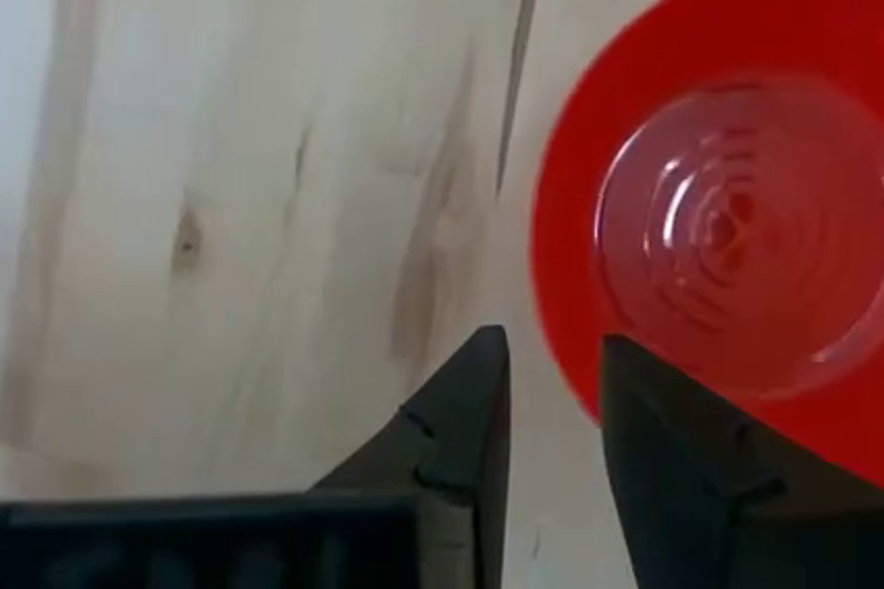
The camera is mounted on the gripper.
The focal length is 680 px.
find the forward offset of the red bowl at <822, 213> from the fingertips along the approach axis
The red bowl at <822, 213> is 7.6 cm ahead.
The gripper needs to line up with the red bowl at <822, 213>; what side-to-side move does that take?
For the red bowl at <822, 213>: 7.6 cm right.
